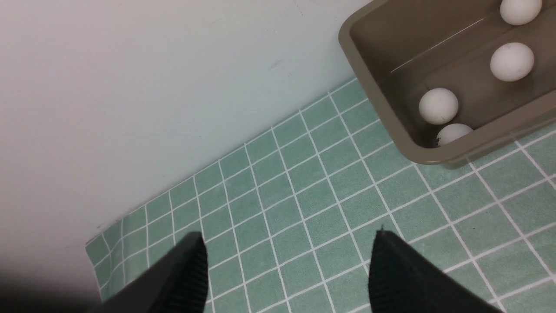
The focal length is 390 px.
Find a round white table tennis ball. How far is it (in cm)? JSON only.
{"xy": [439, 100], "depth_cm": 42.6}
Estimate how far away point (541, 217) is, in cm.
35.7
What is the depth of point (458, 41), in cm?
48.6
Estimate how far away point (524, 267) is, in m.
0.344
